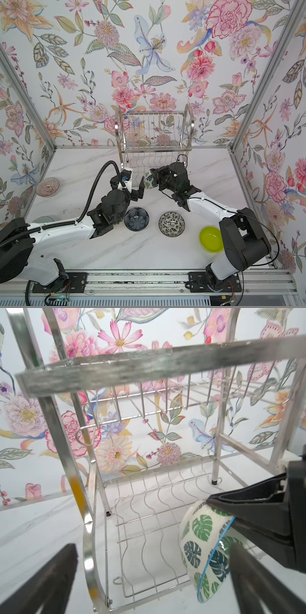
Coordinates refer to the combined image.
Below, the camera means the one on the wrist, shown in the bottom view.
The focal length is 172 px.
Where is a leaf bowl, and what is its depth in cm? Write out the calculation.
Pixel: (199, 540)
Edge pixels: (190, 578), (223, 512)
Size in the image = √((223 - 190)² + (578 - 512)²) = 74 px
Actual size ≈ 6.6 cm
Depth = focal length · actual size / size in the image = 172 · 6.6 / 74 = 15.3 cm
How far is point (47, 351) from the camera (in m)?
0.408
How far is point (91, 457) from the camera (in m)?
0.366
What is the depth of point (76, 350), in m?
0.421
